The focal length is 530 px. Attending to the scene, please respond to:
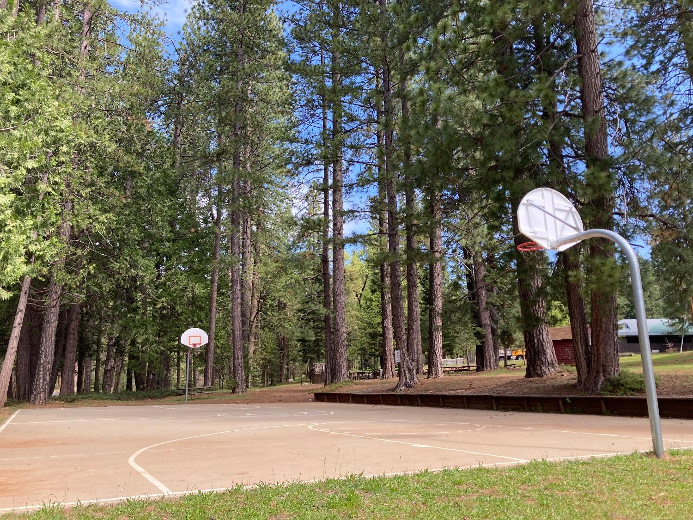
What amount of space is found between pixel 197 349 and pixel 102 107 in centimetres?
1840

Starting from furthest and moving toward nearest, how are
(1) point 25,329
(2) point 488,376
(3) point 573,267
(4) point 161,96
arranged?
(4) point 161,96 → (1) point 25,329 → (2) point 488,376 → (3) point 573,267

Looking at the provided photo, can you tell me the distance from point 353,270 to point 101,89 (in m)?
34.9

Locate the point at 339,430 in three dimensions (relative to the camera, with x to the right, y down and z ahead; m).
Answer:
(-0.12, 3.10, 9.59)

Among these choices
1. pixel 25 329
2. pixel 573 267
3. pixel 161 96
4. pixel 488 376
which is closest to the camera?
pixel 573 267

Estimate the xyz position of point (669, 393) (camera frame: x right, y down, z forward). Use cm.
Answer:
(706, 291, 1152)

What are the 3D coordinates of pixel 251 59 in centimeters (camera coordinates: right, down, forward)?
(-468, -982, 2591)

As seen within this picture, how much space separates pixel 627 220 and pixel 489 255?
294 inches

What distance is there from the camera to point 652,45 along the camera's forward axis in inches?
452

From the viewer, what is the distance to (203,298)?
96.5 feet

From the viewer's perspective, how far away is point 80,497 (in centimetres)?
437

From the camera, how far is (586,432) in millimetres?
8195

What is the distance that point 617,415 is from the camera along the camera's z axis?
10938 mm

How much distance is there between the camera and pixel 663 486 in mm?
4223

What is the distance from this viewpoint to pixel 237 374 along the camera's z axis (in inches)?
990

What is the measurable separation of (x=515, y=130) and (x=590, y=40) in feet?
11.8

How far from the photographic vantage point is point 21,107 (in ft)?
47.3

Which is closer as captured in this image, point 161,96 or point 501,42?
point 501,42

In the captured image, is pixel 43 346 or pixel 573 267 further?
pixel 43 346

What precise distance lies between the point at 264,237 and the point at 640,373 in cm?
2470

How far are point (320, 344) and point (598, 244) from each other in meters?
37.7

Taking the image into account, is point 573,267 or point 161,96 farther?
point 161,96

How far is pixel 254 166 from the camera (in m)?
27.8
